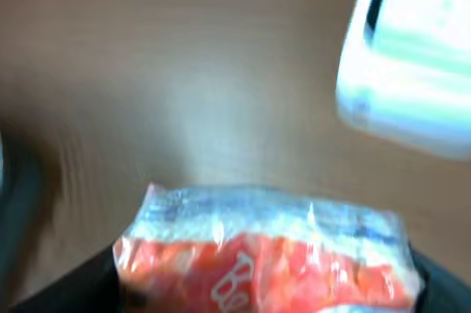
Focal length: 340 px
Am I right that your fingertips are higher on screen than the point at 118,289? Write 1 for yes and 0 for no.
1.
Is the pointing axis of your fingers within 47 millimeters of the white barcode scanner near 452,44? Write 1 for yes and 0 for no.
0
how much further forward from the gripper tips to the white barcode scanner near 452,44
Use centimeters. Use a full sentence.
Only counting the approach direction, the white barcode scanner near 452,44 is forward of the fingertip plane by 9.9 centimeters.
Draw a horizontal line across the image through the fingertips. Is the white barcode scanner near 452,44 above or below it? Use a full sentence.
In the image, the white barcode scanner near 452,44 is above the fingertips.
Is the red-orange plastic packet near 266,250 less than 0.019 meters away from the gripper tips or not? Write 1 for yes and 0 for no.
0
